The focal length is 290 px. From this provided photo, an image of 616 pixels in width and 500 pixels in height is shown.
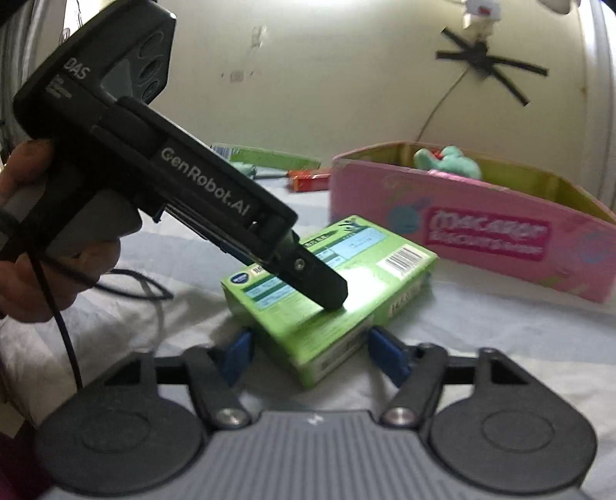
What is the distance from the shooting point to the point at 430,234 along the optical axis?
21.9 centimetres

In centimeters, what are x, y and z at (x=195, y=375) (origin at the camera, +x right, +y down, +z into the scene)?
(-3.4, 3.1, 7.4)

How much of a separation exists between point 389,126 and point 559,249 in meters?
0.390

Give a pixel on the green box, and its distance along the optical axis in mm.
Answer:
(372, 282), 158 mm

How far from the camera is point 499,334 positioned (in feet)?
0.453

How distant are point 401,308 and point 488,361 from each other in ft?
0.296

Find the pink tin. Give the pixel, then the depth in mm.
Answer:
[481, 238], 196 mm

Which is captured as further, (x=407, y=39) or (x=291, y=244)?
(x=407, y=39)

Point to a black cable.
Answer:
(134, 295)

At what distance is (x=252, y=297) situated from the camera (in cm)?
14.7

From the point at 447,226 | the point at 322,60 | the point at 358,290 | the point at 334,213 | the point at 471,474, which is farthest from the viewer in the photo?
the point at 322,60

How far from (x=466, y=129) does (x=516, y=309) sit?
39.9 centimetres

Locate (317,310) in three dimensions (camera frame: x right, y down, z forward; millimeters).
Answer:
(1, 21, 141)

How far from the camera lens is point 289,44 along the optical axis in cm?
42.5

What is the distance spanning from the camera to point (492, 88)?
1.171 ft

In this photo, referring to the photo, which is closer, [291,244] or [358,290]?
[291,244]

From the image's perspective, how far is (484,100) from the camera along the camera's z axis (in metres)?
0.375

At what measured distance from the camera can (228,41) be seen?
0.443 metres

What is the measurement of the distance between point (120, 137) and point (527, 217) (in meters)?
0.240

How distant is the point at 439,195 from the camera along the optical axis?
20.2 centimetres
